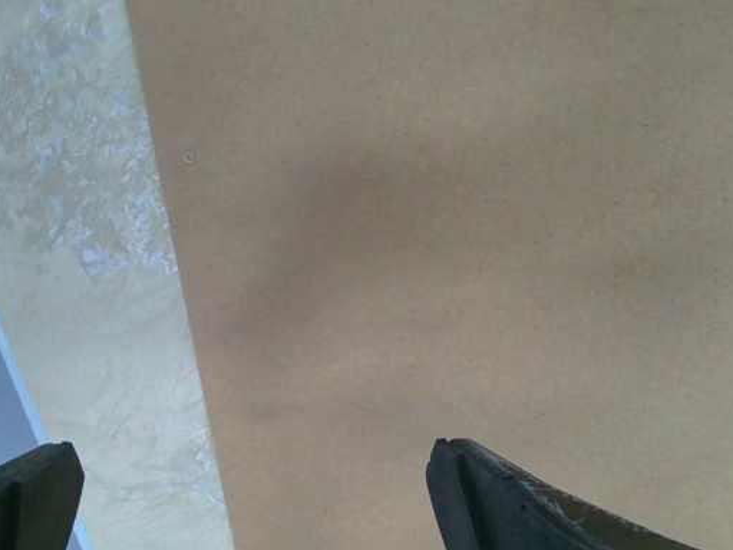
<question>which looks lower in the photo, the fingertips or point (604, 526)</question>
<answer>point (604, 526)</answer>
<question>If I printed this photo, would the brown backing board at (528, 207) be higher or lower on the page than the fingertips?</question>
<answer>higher</answer>
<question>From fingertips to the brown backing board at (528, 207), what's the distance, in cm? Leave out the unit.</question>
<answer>11.8</answer>
